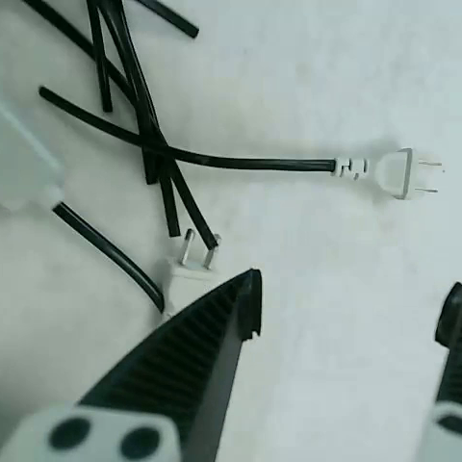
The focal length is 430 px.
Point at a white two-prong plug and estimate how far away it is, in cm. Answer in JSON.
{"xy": [392, 170], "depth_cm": 20.5}
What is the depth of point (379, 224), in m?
0.207
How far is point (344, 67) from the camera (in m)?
0.196
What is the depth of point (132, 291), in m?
0.188
